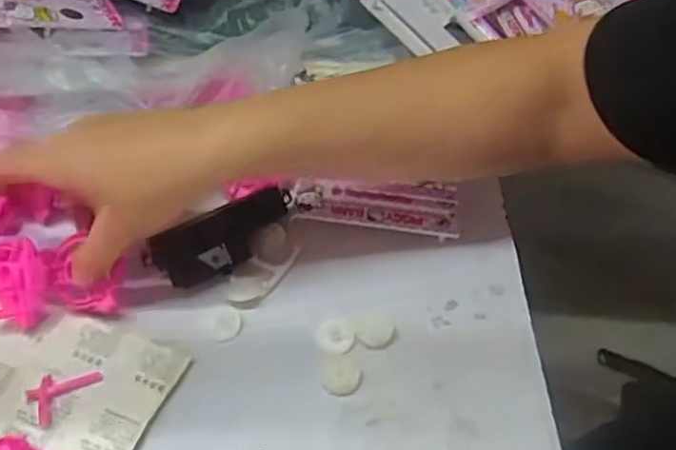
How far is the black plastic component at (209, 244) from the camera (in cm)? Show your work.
Endpoints: (151, 264), (287, 195)
True size ≈ 10.4 cm
Apparent size = sqrt((287 - 151)^2 + (264 - 195)^2) = 153 px
Focal length ≈ 690 px
Distance from the camera = focal length * true size / apparent size = 690 * 10.4 / 153 = 46.9 cm
